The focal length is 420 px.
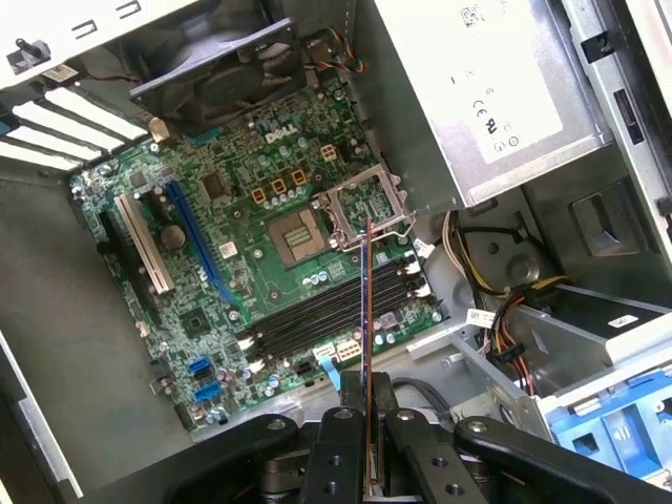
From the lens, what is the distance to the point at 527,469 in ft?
0.302

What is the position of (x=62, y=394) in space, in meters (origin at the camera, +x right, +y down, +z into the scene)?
(-0.170, 0.085, 0.254)

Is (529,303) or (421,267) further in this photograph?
(421,267)

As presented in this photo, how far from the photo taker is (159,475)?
86mm

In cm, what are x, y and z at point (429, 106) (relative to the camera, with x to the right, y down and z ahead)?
(4.6, -7.5, 20.5)

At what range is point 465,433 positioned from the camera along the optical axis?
0.105 meters

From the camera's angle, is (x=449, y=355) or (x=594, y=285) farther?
(x=449, y=355)

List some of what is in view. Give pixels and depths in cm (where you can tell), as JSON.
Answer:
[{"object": "open CPU socket", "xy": [296, 234], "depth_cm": 34.8}, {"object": "ram", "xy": [364, 316]}]

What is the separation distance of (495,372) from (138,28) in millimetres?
271

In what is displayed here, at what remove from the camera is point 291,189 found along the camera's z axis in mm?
347

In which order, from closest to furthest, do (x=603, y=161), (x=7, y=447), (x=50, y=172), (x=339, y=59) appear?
(x=7, y=447) < (x=603, y=161) < (x=339, y=59) < (x=50, y=172)

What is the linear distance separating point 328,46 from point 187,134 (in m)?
0.115

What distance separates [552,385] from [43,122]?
394 mm

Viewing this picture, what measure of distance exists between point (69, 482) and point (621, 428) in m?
0.279

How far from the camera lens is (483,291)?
34.9 centimetres

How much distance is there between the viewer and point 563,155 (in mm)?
207

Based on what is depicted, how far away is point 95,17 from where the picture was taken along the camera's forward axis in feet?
0.610

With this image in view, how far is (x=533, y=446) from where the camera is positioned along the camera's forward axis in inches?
3.82
